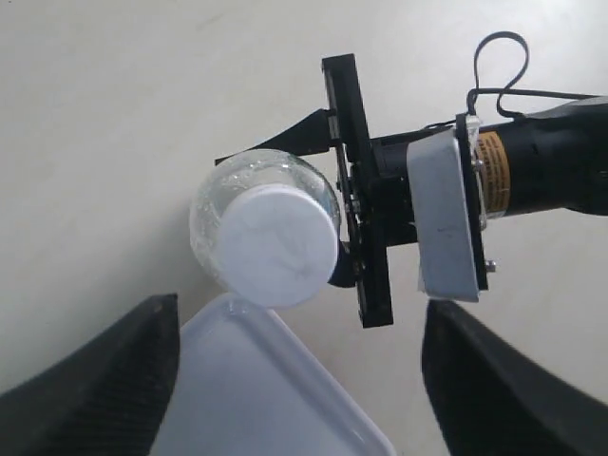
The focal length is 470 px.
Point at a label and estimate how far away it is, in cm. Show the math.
Position in the image: (490, 149)
Edge pixels: (488, 132), (501, 215)
Span in pixels = √((501 - 488)² + (215 - 132)²) = 84 px
Real span ≈ 5.1 cm
Distance = focal length × real span / span in pixels = 470 × 5.1 / 84 = 28.5 cm
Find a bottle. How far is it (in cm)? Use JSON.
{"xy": [264, 213], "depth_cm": 15.0}
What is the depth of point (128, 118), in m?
0.38
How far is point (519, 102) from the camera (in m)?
0.51
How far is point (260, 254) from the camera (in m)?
0.15
